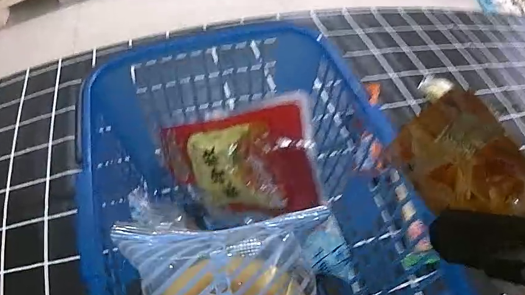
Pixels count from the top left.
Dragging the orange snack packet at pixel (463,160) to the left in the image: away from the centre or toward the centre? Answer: toward the centre
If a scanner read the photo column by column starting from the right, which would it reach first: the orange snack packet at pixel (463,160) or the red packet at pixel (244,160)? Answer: the orange snack packet
